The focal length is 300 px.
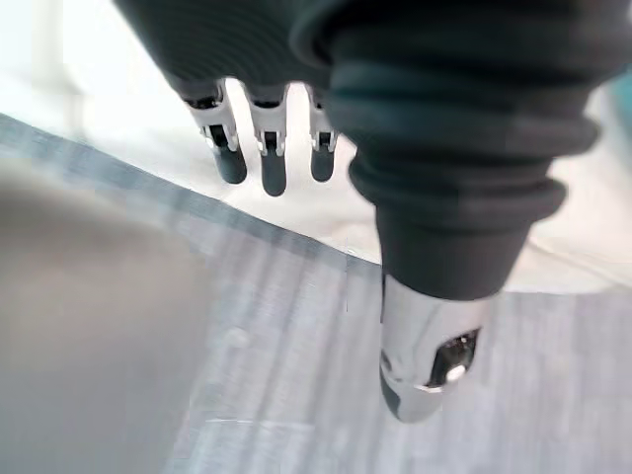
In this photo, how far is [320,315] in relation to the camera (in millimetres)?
677

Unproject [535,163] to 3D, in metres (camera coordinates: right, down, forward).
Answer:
(0.037, -0.014, 0.052)

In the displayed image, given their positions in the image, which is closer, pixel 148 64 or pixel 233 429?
pixel 148 64

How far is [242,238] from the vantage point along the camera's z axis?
1.931 feet

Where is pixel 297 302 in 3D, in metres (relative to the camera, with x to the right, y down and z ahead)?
(-0.058, 0.125, 0.651)

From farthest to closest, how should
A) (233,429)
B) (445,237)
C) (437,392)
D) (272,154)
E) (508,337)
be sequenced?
(508,337) > (233,429) > (272,154) > (437,392) > (445,237)

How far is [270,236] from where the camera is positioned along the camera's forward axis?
623 millimetres

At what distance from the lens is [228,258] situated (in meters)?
0.572

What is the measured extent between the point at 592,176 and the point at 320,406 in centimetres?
64.1

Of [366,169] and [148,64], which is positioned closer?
[366,169]

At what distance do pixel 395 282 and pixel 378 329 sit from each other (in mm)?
730

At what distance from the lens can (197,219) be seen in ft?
1.787

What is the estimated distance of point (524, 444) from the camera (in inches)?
39.84

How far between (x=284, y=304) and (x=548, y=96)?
62.0 cm

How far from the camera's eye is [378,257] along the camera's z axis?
462 mm

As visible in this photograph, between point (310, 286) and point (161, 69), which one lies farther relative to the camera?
point (310, 286)

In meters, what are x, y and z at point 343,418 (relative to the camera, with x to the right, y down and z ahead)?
(0.043, 0.397, 0.688)

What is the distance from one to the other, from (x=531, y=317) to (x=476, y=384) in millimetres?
373

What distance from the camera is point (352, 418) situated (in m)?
0.698

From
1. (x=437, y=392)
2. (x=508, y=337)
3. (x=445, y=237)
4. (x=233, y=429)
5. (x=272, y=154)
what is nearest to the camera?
(x=445, y=237)

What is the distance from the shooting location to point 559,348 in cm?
116.5

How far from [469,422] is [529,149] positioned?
1.080 m

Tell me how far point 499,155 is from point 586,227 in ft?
1.605
